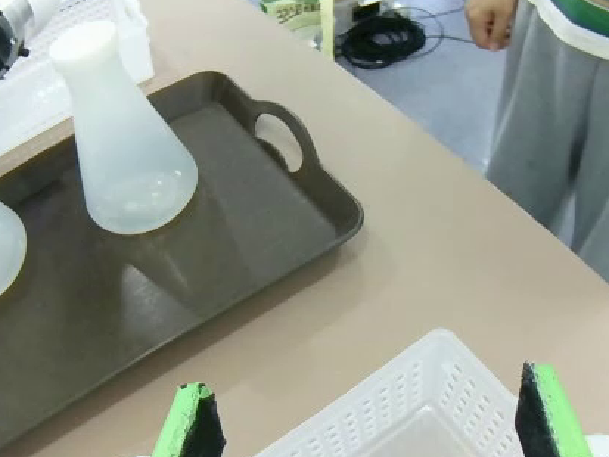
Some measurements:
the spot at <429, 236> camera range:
42 centimetres
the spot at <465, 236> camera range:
41 centimetres
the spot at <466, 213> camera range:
43 centimetres
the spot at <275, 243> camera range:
43 centimetres
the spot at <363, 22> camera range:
213 centimetres
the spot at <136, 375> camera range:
37 centimetres
